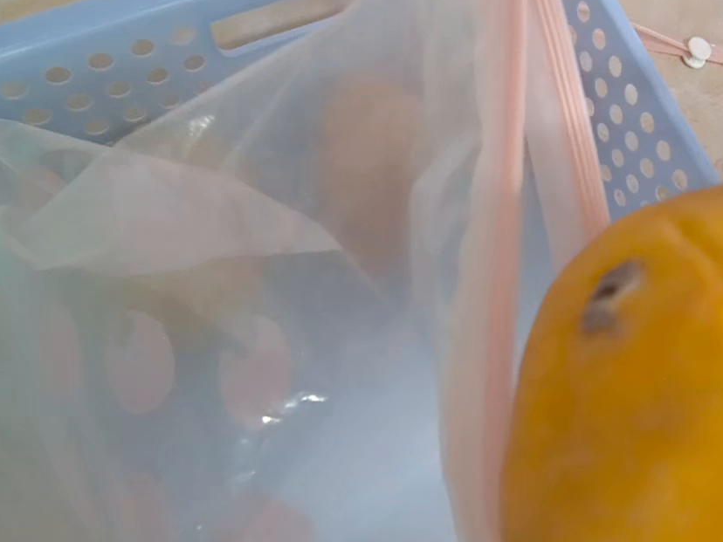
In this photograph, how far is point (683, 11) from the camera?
0.352 meters

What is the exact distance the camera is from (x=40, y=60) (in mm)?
247

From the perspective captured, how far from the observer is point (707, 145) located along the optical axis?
326 mm

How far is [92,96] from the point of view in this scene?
26.6 cm

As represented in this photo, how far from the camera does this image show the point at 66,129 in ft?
0.894

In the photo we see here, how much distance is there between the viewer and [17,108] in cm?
25.8

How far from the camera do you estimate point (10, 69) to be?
245mm
